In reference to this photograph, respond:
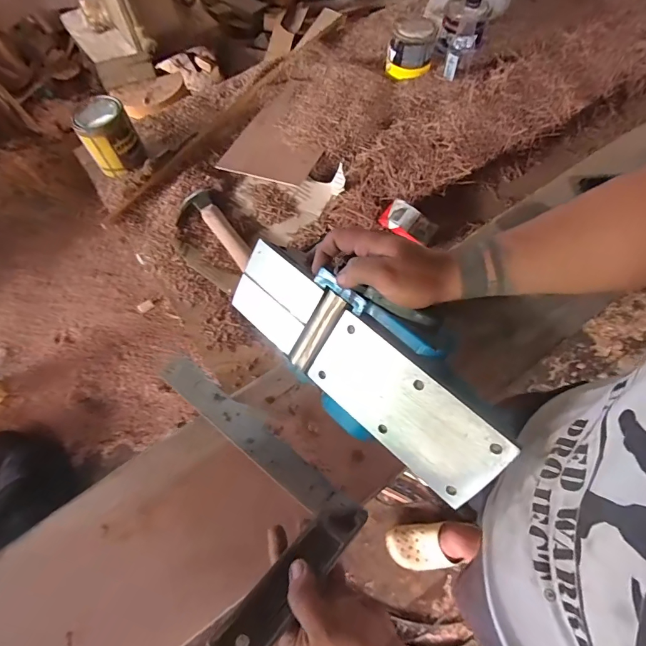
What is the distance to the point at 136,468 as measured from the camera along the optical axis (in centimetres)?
51.2

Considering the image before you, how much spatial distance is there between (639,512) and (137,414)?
1.461m

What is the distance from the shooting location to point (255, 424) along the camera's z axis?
512 mm

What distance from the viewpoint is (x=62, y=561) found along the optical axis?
45.3 cm

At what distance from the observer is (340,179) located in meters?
0.752

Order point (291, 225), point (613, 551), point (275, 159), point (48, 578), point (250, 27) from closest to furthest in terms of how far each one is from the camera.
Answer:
point (613, 551), point (48, 578), point (291, 225), point (275, 159), point (250, 27)

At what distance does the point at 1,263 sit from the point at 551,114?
217.1 centimetres

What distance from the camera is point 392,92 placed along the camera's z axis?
92.5cm

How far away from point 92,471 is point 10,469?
227 mm

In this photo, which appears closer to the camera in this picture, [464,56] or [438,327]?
[438,327]

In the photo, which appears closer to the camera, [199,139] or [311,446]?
[311,446]

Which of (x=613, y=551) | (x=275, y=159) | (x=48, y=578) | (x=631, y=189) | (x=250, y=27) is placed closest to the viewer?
(x=613, y=551)

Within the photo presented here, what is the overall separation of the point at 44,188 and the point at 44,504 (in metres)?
1.549

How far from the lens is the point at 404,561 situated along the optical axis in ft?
3.758

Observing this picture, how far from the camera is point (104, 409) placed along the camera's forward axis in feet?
4.648

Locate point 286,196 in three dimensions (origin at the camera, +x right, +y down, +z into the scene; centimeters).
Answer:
(-7.4, -25.3, 78.9)

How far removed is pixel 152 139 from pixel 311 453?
31.99 inches

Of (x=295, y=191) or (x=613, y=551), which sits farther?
(x=295, y=191)

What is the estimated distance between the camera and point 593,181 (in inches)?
27.59

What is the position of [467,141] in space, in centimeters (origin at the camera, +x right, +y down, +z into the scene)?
(30.0, -37.6, 81.3)

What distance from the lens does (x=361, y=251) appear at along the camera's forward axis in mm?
408

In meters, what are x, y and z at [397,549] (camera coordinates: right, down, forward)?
(0.216, 0.662, 1.146)

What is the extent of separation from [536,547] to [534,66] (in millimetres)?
1010
